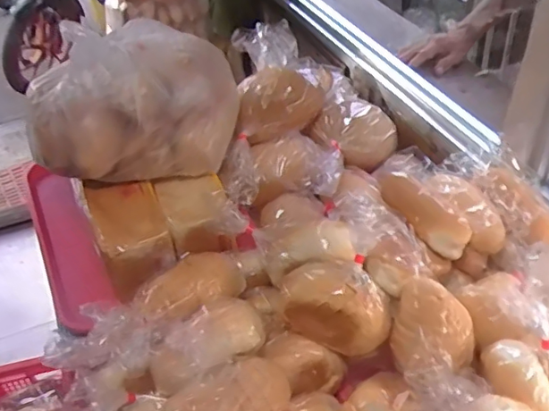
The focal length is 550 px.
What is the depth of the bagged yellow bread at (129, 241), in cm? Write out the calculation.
Opposite edges: (89, 180), (125, 301)
True span ≈ 17.5 cm
Span in pixels = √((125 − 89)² + (301 − 180)²) = 126 px
Depth = focal length × true span / span in pixels = 550 × 17.5 / 126 = 76.4 cm
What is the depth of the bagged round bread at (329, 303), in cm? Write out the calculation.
Opposite edges: (281, 307), (388, 307)
True span ≈ 11.9 cm
Span in pixels = 388 − 281 = 107 px
Depth = focal length × true span / span in pixels = 550 × 11.9 / 107 = 61.2 cm
